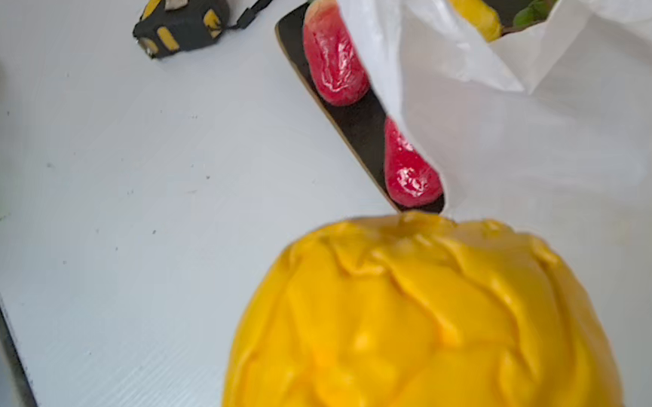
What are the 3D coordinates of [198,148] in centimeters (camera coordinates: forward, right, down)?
(38.3, -8.6, -4.0)

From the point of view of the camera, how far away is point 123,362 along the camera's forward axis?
0.332m

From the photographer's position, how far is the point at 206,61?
1.379 ft

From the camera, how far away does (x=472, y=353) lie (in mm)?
65

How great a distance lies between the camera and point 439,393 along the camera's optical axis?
63 mm

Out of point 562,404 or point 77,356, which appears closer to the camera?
point 562,404

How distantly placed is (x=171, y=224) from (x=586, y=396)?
324 mm

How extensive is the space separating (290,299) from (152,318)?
0.921 feet

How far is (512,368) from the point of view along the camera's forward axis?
6.4 cm

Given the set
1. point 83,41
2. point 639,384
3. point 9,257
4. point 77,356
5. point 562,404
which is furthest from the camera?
point 83,41

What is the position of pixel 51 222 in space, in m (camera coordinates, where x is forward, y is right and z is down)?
(0.394, -0.180, 0.007)

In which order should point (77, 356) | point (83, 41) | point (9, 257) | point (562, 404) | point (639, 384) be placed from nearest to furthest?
1. point (562, 404)
2. point (639, 384)
3. point (77, 356)
4. point (9, 257)
5. point (83, 41)

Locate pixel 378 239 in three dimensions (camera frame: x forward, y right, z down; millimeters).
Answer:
(77, 8, 5)

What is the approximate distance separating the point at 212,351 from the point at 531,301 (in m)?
0.270

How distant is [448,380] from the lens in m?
0.064

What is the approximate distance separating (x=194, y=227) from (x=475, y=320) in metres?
0.305

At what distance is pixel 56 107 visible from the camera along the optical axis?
1.471 feet

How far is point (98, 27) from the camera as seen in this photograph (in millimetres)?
480

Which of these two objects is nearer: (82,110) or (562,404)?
(562,404)

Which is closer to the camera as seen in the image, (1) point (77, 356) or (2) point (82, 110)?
(1) point (77, 356)

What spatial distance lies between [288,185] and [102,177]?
14.2cm

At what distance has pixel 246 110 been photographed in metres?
0.383

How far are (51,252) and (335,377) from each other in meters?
0.362
